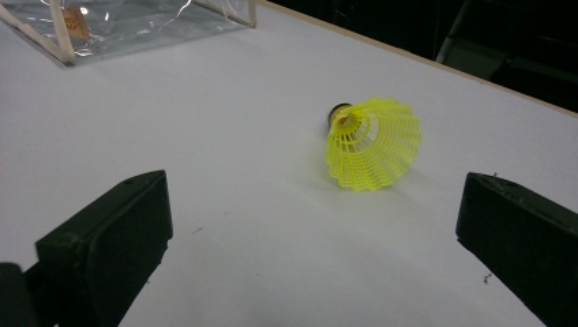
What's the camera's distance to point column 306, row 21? 19.2 inches
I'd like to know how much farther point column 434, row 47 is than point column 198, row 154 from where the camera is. 56.4 inches
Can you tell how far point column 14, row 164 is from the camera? 7.2 inches
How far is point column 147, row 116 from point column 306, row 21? 13.7 inches
